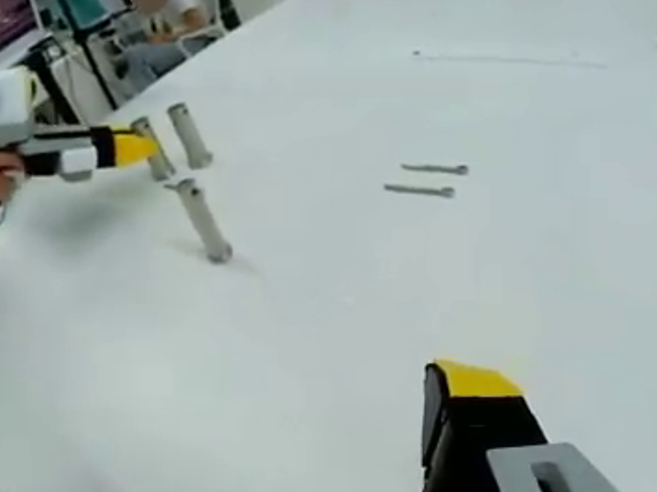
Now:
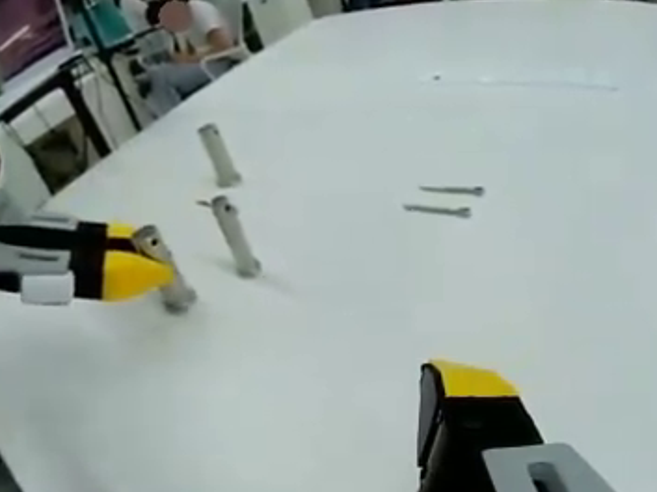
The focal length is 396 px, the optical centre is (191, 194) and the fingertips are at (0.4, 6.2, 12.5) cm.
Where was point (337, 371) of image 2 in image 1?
[315, 361]
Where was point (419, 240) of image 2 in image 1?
[399, 222]
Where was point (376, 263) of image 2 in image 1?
[354, 246]
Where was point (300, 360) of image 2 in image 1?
[276, 349]
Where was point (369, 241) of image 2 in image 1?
[346, 222]
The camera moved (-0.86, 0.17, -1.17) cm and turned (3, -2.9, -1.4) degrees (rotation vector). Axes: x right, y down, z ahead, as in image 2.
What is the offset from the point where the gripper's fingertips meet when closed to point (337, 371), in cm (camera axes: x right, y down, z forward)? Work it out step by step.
Match in image 1: (315, 361)
Lens distortion: too large to triangulate
Depth by eye ≈ 18.3 cm
Right of the camera ≈ 7.7 cm
Down from the camera ≈ 9.3 cm
From the fingertips = (right, down, depth) - fingertips = (7.7, 9.3, 18.3) - (0.4, 6.2, 12.5) = (7.3, 3.1, 5.8) cm
If I closed now, would that point be between the fingertips? no
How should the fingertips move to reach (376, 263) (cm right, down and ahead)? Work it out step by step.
Match in image 1: (354, 246)
Lens distortion: too large to triangulate
Depth by eye ≈ 23.4 cm
Right of the camera ≈ 12.0 cm
Down from the camera ≈ 4.5 cm
From the fingertips = (right, down, depth) - fingertips = (12.0, 4.5, 23.4) - (0.4, 6.2, 12.5) = (11.6, -1.7, 10.9) cm
If I closed now, would that point be between the fingertips? no
